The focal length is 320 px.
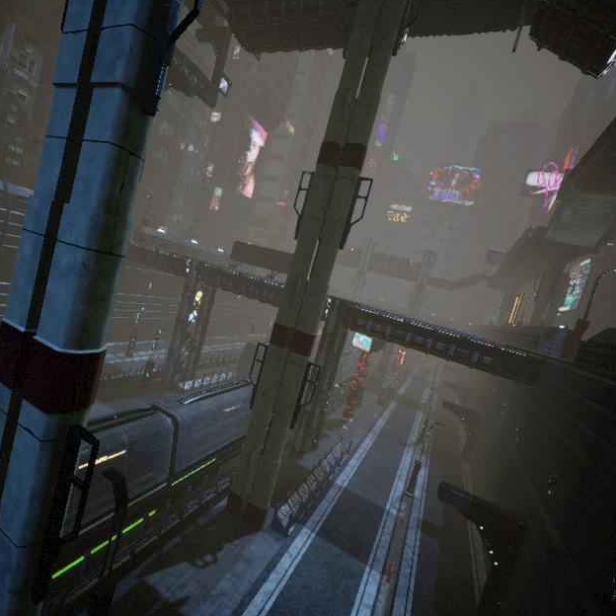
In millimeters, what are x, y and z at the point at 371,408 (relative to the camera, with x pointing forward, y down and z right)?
(38637, 12307, 7801)

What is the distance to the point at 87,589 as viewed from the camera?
10566mm

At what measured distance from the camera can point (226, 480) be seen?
18.1 metres

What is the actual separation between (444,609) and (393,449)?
48.7 feet

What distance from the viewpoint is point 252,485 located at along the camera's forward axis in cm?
1646

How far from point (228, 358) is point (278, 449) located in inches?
1045

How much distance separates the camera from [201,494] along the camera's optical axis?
16752 millimetres

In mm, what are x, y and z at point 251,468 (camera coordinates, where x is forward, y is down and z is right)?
(15967, 8116, -2873)

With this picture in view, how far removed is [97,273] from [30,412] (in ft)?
9.10

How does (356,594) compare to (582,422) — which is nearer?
(582,422)

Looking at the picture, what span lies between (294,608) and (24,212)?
34258 mm

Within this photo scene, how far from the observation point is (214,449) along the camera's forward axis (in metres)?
17.9

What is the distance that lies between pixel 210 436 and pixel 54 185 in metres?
18.2

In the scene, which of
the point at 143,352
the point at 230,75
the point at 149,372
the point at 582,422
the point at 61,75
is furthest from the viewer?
the point at 230,75

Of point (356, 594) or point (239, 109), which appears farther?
point (239, 109)

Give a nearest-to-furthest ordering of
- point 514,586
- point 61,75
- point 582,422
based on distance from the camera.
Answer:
1. point 61,75
2. point 582,422
3. point 514,586

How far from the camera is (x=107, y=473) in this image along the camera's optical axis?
9.15m

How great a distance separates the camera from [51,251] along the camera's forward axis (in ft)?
19.2

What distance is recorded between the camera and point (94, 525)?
11693 mm

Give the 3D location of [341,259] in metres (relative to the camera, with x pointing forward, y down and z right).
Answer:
(79.41, -12.25, 8.30)

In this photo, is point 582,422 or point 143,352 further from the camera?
point 143,352

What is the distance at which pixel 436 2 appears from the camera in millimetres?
17324

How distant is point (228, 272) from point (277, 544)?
18.7 meters
